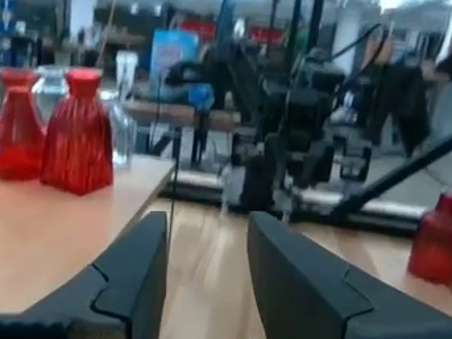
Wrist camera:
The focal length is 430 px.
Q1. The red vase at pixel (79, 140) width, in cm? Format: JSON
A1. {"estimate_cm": 5.7}

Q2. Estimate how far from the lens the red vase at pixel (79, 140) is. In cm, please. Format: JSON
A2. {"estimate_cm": 39.2}

